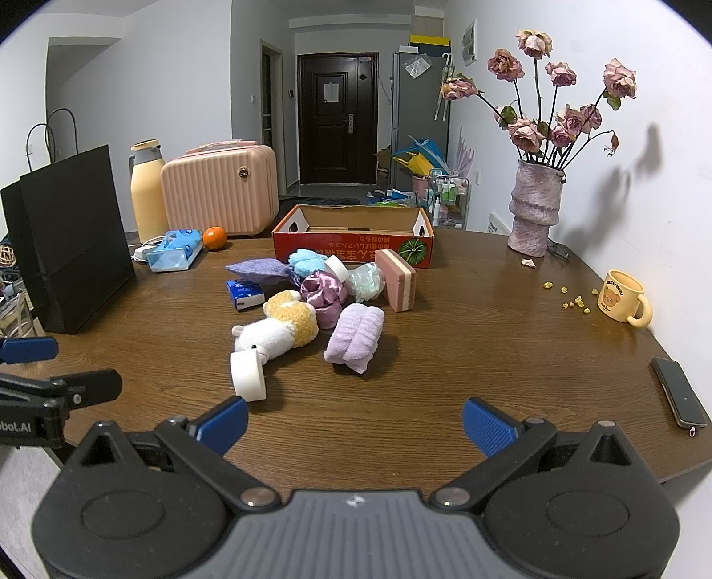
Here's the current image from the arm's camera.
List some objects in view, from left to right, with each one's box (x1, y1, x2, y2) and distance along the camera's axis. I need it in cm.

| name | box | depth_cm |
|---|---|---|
| yellow thermos jug | [129, 140, 169, 243] | 73.5 |
| blue small box | [146, 229, 202, 272] | 65.6 |
| pink suitcase | [161, 140, 279, 236] | 74.7 |
| orange fruit | [202, 227, 227, 251] | 75.1 |
| blue small box | [227, 280, 265, 311] | 53.6 |
| white tape roll | [230, 348, 266, 402] | 34.9 |
| plush toy | [232, 290, 319, 365] | 43.1 |
| red cardboard box | [272, 205, 434, 268] | 64.8 |
| purple rolled towel | [324, 304, 384, 374] | 40.1 |
| white tape roll | [324, 255, 349, 283] | 52.6 |
| purple ceramic vase | [508, 160, 565, 257] | 68.7 |
| yellow mug | [598, 270, 653, 327] | 50.6 |

